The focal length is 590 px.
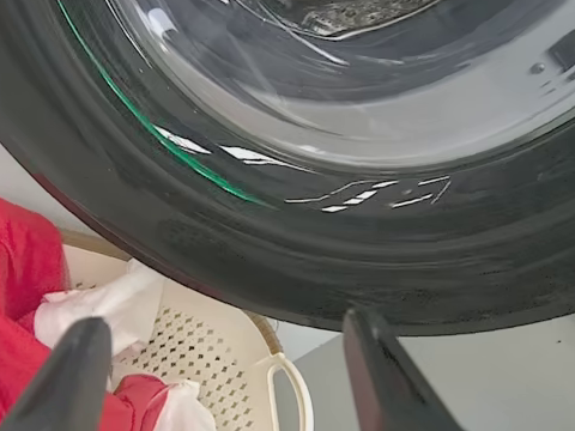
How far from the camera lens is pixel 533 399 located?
3.641 feet

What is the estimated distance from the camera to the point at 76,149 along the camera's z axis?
329mm

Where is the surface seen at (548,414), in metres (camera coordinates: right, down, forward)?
(0.481, 0.372, 1.109)

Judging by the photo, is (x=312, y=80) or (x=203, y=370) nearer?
(x=312, y=80)

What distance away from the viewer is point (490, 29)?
1.254 feet

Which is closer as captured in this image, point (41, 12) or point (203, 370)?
point (41, 12)

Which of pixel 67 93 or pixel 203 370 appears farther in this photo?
pixel 203 370

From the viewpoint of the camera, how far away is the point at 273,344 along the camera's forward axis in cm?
50.4

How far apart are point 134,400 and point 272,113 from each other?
233mm

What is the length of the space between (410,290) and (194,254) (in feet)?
0.426

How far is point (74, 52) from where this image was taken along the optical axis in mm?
312

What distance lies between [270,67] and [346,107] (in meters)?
0.060

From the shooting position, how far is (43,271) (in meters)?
0.403

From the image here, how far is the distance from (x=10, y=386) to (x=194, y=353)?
0.699 ft

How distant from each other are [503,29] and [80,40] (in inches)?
10.08

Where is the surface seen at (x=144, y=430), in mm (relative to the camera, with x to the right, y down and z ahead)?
(-104, 157, 415)

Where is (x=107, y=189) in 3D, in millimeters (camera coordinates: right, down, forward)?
(-106, -15, 338)

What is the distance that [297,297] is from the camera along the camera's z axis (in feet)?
1.183

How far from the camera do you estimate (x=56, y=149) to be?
1.072ft

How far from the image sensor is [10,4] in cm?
29.2

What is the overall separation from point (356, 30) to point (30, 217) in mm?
254
